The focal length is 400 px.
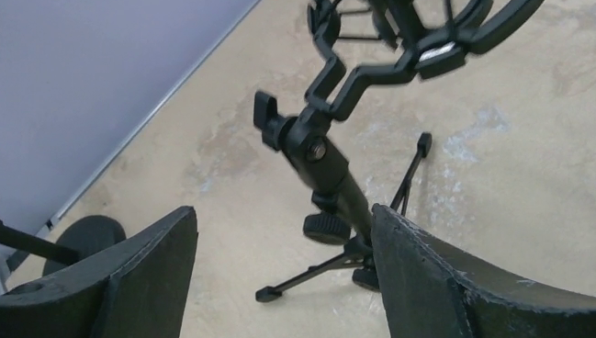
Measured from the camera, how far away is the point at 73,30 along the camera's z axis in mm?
468

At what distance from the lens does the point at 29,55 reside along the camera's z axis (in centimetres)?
45.0

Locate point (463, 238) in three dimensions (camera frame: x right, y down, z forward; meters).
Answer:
(0.123, 0.052, 0.300)

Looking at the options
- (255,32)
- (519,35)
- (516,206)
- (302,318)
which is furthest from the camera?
(255,32)

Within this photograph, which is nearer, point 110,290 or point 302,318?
point 110,290

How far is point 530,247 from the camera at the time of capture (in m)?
0.28

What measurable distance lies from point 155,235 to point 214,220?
0.29 meters

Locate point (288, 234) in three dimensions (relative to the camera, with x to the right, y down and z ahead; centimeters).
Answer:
(-0.9, 5.9, 35.8)

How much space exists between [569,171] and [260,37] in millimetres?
368

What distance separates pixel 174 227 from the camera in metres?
0.12

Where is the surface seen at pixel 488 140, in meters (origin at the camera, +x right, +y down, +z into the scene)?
(0.154, -0.023, 0.327)

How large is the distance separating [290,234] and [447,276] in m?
0.28

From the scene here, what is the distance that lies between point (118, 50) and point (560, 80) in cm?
49.5

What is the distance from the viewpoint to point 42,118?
0.49 metres

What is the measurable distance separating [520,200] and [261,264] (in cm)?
21.4

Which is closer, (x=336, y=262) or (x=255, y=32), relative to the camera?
(x=336, y=262)

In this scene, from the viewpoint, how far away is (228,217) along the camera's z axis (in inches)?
15.49

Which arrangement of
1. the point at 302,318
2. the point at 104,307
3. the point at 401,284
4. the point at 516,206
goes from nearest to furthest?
the point at 104,307
the point at 401,284
the point at 516,206
the point at 302,318

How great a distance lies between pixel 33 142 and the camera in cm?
49.5

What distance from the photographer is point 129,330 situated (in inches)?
3.33

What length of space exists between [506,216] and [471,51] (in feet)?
0.64

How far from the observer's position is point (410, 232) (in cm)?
11.3

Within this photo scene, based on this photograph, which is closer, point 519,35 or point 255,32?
point 519,35
